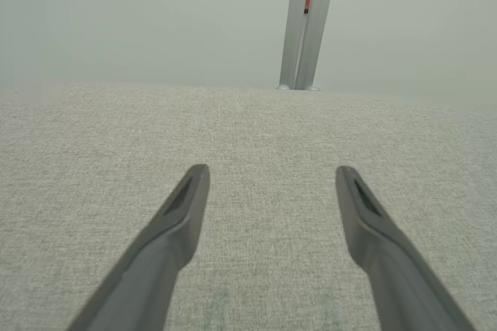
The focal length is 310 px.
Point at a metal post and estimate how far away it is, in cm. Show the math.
Position in the image: (306, 18)
Opposite edges: (287, 12), (326, 17)
Size in pixels = √((326 - 287)² + (17 - 12)²) = 39 px
Actual size ≈ 7.7 cm
Distance = focal length × actual size / size in pixels = 310 × 7.7 / 39 = 61.2 cm
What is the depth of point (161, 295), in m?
0.07
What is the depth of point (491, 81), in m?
0.72
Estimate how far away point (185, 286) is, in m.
0.14
